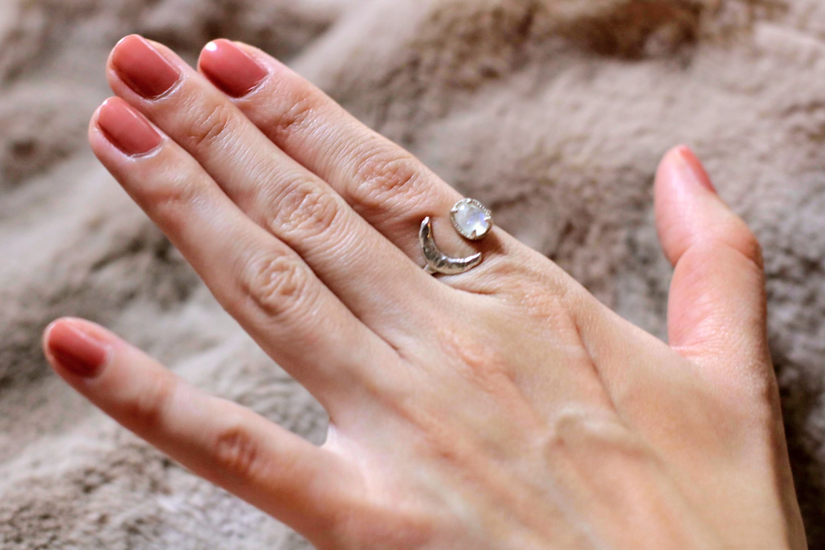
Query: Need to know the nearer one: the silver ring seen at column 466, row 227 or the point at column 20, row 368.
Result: the silver ring seen at column 466, row 227
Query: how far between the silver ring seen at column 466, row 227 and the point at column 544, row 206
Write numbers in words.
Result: four centimetres
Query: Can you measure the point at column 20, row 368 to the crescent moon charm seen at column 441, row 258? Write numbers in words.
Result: ten centimetres
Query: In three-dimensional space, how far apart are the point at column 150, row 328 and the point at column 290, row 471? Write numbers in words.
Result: eight centimetres
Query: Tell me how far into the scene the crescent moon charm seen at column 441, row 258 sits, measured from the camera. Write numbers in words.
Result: sixteen centimetres
